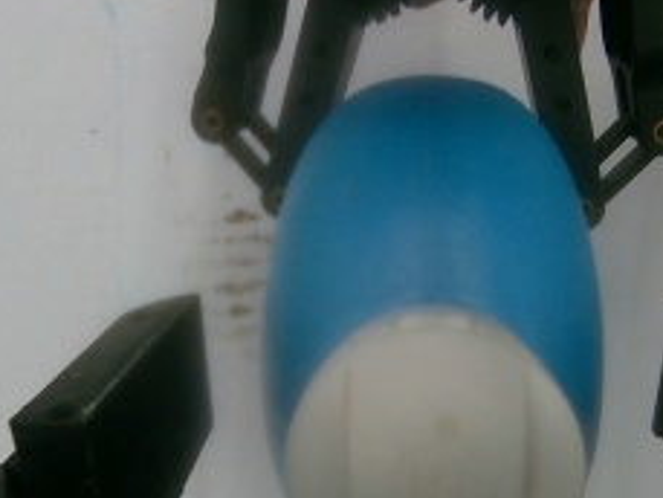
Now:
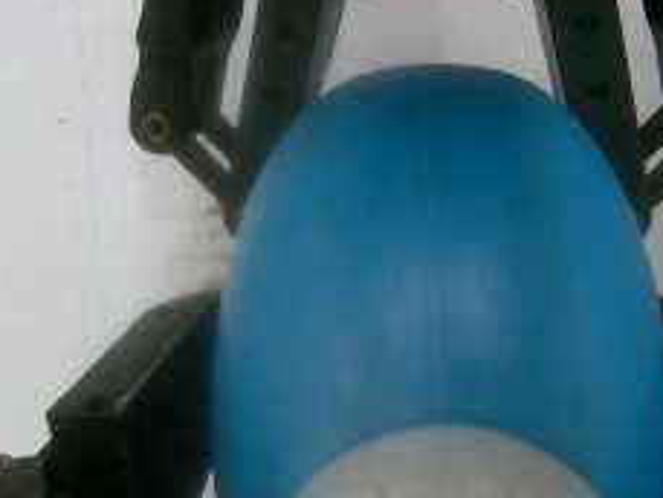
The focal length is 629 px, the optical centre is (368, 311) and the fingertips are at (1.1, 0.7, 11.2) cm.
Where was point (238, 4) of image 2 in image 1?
[280, 28]
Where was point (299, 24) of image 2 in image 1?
[331, 45]
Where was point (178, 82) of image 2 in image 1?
[233, 86]
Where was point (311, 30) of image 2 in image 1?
[340, 51]
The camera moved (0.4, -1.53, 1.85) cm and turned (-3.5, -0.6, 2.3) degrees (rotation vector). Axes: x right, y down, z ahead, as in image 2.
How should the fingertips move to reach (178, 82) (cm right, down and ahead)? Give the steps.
Same point in image 1: (233, 86)
Lens distortion: small
Without the rotation = (233, 86) rotated by (3.5, 0.6, -2.3) degrees = (227, 48)
Parallax in x = 227 - 178 = 49 px
Pixels from centre = 227 - 368 = -141 px
Depth = (focal length * move right - pixels from centre * move ahead) / parallax = (629 * 0.4 - (-141) * 1.85) / 49 = (251.6 - (-260.85)) / 49 = 512.45 / 49 = 10.5 cm
Right of the camera = (x - centre x) * depth / focal length = (178 - 368) * 10.5 / 629 = -3.2 cm
Down from the camera = (y - centre y) * depth / focal length = (82 - 311) * 10.5 / 629 = -3.8 cm
Offset = (right, down, depth) - fingertips = (-3.2, -3.8, 10.5) - (1.1, 0.7, 11.2) = (-4.3, -4.5, -0.7) cm
Between the fingers? no
